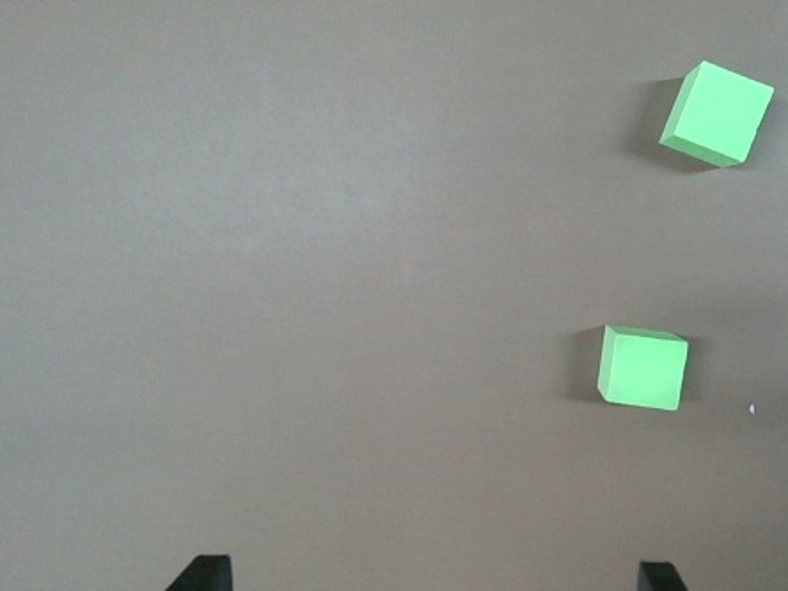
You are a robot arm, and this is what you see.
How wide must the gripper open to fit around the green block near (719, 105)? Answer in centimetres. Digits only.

6.5

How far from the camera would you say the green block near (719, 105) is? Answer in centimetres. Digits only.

53.7

